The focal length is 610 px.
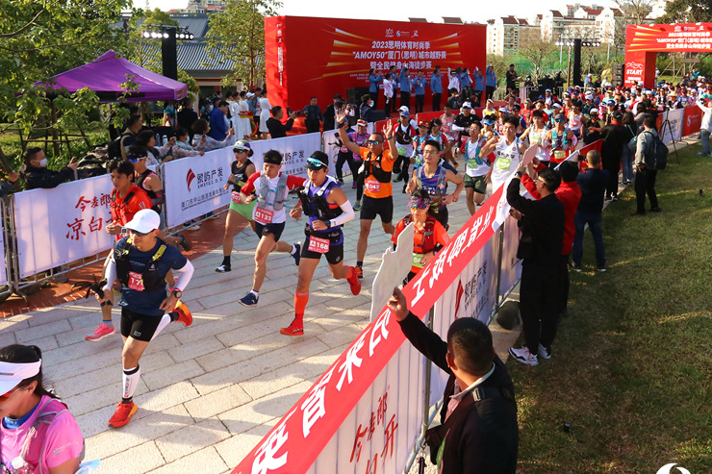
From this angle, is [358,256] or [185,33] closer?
[358,256]

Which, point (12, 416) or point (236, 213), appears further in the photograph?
point (236, 213)

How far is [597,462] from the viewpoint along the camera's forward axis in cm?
475

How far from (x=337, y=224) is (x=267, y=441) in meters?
4.41

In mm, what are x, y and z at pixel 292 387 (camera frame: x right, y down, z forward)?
(-596, 1424, 5748)

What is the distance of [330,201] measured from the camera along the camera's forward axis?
6.71 m

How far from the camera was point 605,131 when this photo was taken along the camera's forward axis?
11.6 metres

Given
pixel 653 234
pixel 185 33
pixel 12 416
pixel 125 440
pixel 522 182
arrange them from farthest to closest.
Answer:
pixel 185 33
pixel 653 234
pixel 522 182
pixel 125 440
pixel 12 416

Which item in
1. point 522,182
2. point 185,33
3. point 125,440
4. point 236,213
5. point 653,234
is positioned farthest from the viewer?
point 185,33

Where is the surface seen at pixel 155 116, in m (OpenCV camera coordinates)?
(-7.06, -4.24, 21.19)

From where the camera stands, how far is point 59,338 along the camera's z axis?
6.74 meters

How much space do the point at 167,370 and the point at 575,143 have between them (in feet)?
34.7

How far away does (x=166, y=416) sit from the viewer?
526 centimetres

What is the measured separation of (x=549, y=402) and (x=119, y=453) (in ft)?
12.1

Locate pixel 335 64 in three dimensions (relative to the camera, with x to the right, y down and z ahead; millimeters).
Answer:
(-791, -6552, 22914)

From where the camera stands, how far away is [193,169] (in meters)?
11.0

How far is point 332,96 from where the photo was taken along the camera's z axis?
2292cm

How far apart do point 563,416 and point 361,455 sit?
2.85m

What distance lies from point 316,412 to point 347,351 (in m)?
0.56

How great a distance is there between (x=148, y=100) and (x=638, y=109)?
11889mm

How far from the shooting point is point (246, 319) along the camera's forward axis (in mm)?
7280

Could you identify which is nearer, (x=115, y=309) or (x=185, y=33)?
(x=115, y=309)

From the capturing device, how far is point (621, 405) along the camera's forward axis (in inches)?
217
